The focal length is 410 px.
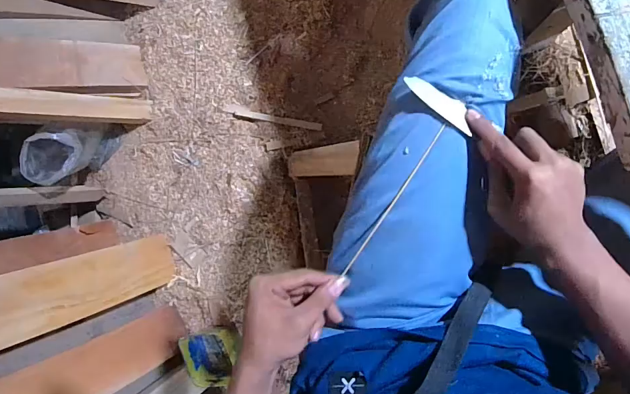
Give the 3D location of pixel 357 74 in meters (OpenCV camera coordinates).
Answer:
(0.095, -0.281, 0.914)

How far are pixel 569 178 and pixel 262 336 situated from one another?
326mm

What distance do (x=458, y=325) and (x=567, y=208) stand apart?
15.3 cm

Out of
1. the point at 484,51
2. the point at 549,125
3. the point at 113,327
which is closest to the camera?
the point at 484,51

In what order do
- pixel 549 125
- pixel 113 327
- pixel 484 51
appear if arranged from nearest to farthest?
pixel 484 51, pixel 549 125, pixel 113 327

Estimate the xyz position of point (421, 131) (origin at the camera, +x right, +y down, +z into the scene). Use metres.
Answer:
(0.101, -0.062, 0.380)

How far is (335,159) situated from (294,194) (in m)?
0.177

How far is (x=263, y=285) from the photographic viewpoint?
1.266 feet

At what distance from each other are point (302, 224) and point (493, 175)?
0.535 metres

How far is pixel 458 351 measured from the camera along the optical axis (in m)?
0.357

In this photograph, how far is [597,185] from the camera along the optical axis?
0.692m

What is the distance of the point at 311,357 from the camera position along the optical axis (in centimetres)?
43.6

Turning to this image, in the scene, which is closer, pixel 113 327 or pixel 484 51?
pixel 484 51

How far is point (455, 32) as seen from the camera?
0.363 metres

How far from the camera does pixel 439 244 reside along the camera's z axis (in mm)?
387

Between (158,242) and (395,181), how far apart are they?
702mm

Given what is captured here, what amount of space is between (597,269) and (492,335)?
0.398 ft

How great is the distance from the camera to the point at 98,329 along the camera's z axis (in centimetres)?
80.3

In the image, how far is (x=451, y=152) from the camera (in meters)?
0.374

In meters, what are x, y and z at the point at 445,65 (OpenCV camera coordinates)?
(0.125, -0.126, 0.367)

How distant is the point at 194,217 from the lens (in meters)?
0.954

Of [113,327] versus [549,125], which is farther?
[113,327]
